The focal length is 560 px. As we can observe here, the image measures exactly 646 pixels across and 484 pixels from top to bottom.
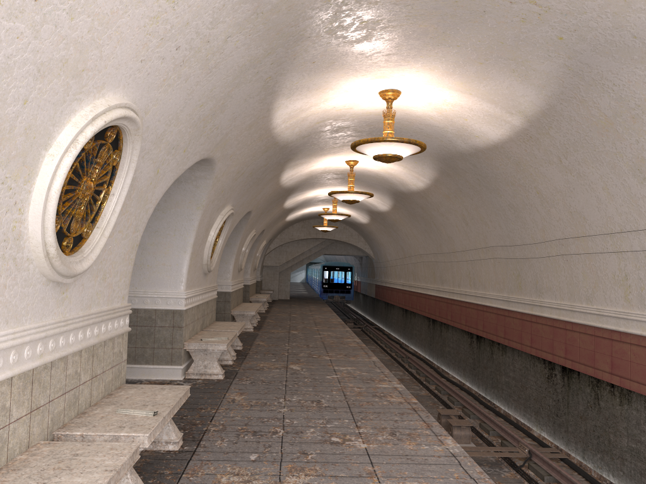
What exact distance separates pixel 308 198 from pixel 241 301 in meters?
3.93

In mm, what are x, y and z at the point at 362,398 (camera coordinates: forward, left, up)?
(7044, -496, -1974)

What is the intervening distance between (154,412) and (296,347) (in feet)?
24.3

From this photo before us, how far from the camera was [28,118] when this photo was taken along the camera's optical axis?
268 cm

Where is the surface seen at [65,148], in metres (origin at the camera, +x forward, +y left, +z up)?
(3.02, 1.39, 0.51)

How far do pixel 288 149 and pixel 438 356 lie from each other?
8.80 meters

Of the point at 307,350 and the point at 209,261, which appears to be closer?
the point at 209,261

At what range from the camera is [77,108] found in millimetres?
3089

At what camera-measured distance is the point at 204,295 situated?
958 cm

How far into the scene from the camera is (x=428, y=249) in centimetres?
1609

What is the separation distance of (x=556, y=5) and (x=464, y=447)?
613 cm

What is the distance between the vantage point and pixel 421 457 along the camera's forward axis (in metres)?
4.87

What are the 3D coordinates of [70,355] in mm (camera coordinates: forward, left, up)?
(3852, 1735, -784)

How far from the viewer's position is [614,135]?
588 centimetres

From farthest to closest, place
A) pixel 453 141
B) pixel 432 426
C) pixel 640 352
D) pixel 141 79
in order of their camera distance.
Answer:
pixel 453 141
pixel 640 352
pixel 432 426
pixel 141 79

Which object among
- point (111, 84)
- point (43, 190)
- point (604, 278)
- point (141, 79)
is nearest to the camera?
point (43, 190)

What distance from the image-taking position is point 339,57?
234 inches

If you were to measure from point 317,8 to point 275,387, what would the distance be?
4.90 meters

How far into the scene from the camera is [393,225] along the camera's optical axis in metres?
18.7

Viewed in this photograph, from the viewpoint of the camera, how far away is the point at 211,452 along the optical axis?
15.8 ft

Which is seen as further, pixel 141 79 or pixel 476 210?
pixel 476 210

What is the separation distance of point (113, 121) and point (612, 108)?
15.5ft

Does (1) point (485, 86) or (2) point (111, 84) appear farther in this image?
(1) point (485, 86)
